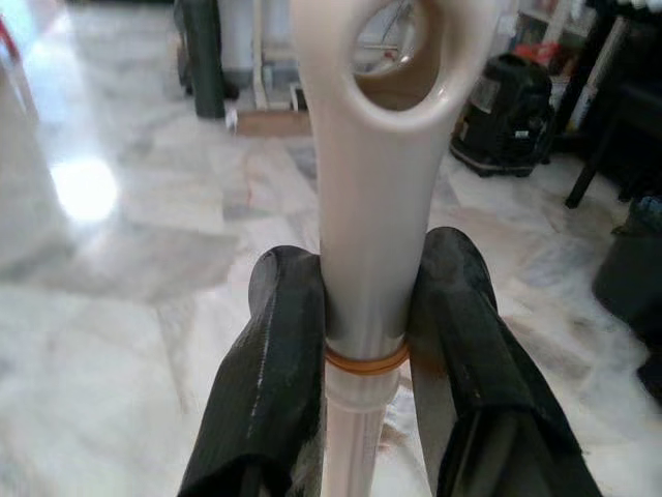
Prompt: Ranking pixel (329, 257) and pixel (61, 308) by distance from the camera, which comes out farther?
Response: pixel (61, 308)

Prompt: So how far away from us is pixel (610, 390) in this picture, in meters? Round it. Leave out the unit.
Response: 0.97

Prompt: Guess how far pixel (86, 286) is from the lens. (in meters) Round it. Leave out the unit.
Response: 1.06

Prompt: Pixel (381, 318) vs pixel (141, 291): is the first one farther from the camera? (yes/no)
Response: No.

Prompt: what is distance of pixel (340, 218) to the camera
(in meters) Round it. Leave out the unit.
Response: 0.07

